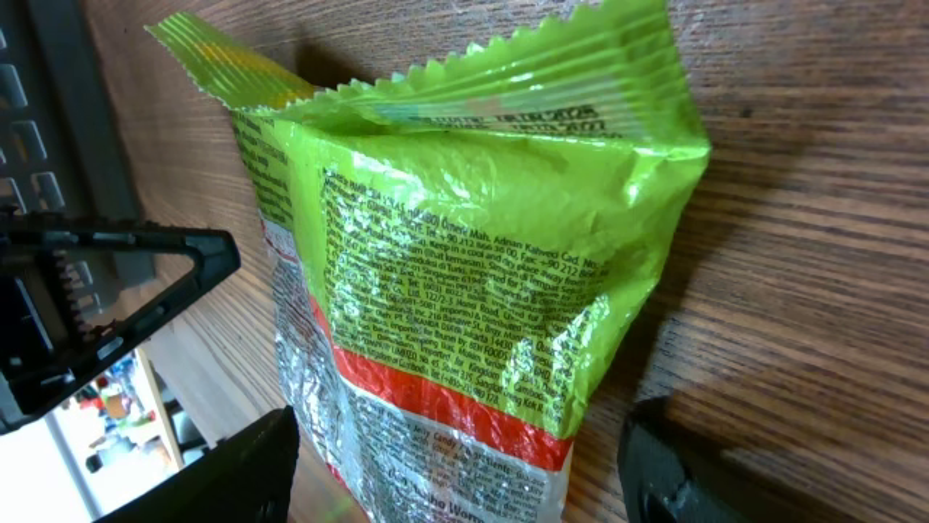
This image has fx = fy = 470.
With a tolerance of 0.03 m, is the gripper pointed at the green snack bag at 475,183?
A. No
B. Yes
A. No
